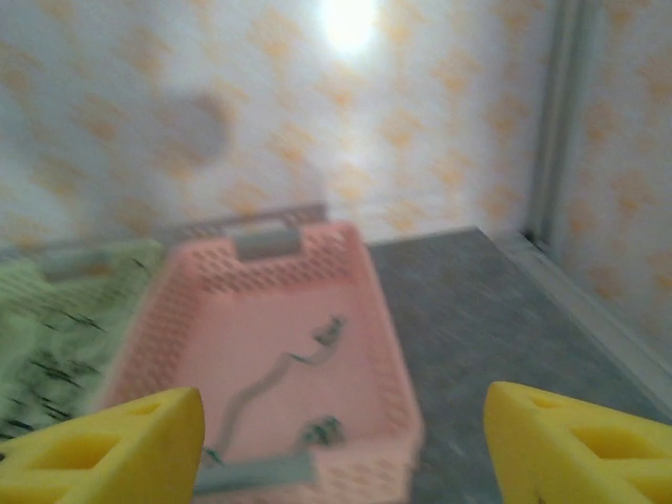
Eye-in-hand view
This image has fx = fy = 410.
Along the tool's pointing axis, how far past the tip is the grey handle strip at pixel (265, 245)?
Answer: 0.361 meters
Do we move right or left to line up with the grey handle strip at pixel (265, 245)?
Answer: Left
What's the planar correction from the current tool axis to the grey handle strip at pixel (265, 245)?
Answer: 0.087 meters to the left, 0.132 meters down
